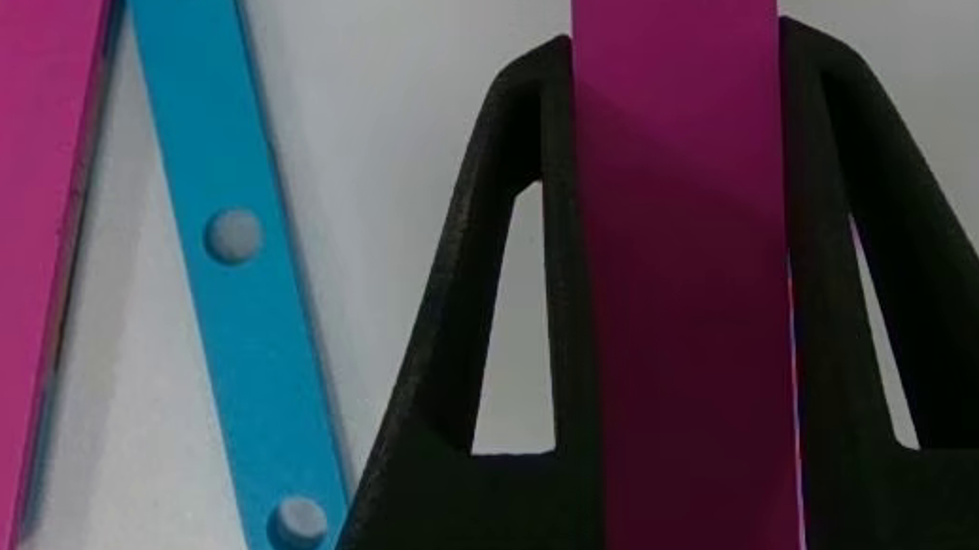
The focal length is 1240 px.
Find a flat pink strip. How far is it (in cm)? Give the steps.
Pixel: (671, 0)
Endpoints: (574, 81), (779, 70)
Span in pixels = √((779 - 574)² + (81 - 70)²) = 205 px
Actual span ≈ 2.0 cm
Depth = focal length × actual span / span in pixels = 1240 × 2.0 / 205 = 12.1 cm
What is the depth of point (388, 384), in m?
0.215
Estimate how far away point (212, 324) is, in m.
0.208
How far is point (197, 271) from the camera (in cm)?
20.9
